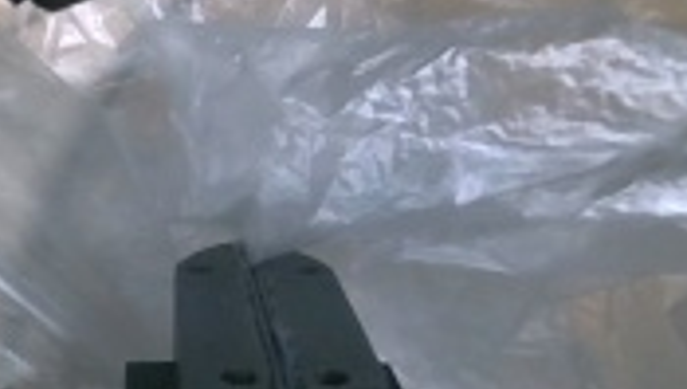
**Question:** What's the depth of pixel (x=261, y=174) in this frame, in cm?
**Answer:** 14.7

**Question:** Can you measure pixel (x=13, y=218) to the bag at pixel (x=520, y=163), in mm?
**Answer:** 94

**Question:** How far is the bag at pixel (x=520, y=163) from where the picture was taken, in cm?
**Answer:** 16.2

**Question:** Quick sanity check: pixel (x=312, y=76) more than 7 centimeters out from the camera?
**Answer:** Yes

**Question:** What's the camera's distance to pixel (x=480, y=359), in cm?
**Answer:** 16.5

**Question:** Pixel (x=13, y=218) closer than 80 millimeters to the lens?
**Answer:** No

